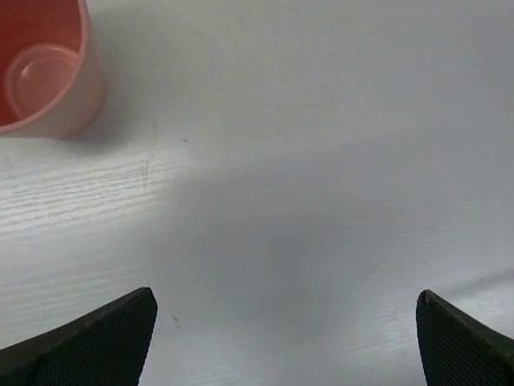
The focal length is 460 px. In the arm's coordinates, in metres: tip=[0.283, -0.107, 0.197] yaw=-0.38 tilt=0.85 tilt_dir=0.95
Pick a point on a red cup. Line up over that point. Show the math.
Red cup: pixel (14, 70)
Going straight down, the gripper lands at: (226, 251)
Gap right in the image ~ -0.130 m
Gap up in the image ~ 0.113 m
Image right, in the arm's axes = (cos(yaw), sin(yaw)) = (cos(-0.38), sin(-0.38)) = (0.929, -0.371)
Image up, in the arm's axes = (-sin(yaw), cos(yaw)) = (0.371, 0.929)
Move = gap right * image right + gap up * image up = -0.130 * (0.929, -0.371) + 0.113 * (0.371, 0.929) = (-0.079, 0.153) m
Goal = tip + move = (0.283, -0.107) + (-0.079, 0.153) = (0.204, 0.046) m
Distance to move = sqrt((-0.079)**2 + 0.153**2) = 0.172 m
Lined up already (within 0.02 m)? 0.172 >= 0.02, so no
